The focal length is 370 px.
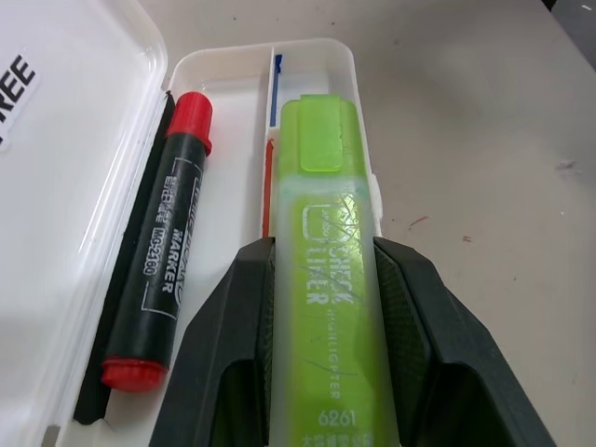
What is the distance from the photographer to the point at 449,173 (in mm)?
140

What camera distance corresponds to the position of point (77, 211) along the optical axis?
0.118 metres

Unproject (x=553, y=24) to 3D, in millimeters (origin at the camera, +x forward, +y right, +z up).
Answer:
(189, 135, 105)

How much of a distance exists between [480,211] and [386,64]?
0.094 metres

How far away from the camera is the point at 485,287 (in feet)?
0.371

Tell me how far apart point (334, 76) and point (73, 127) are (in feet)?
0.370

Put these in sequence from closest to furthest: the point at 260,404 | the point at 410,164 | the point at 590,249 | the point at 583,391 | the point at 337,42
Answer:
the point at 260,404, the point at 583,391, the point at 590,249, the point at 410,164, the point at 337,42

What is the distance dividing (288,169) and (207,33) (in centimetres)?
16.3

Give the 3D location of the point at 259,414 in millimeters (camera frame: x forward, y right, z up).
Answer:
(65, -7, -34)

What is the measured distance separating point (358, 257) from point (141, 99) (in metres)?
0.125

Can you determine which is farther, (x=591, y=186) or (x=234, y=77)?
(x=234, y=77)

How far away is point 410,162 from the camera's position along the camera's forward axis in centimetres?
14.5

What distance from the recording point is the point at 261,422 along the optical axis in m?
0.066

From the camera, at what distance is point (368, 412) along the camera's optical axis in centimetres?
6.9

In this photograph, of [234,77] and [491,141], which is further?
[234,77]

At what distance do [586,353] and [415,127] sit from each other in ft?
0.329

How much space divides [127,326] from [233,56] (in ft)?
0.446

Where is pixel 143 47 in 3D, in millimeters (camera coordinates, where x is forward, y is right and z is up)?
(167, -70, 82)

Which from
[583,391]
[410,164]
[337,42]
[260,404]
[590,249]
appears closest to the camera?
[260,404]

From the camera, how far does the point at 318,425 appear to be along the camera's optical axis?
0.068 metres

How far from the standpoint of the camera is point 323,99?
0.366 feet

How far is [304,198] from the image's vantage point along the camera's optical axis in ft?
0.305

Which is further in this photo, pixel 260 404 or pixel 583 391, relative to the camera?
pixel 583 391
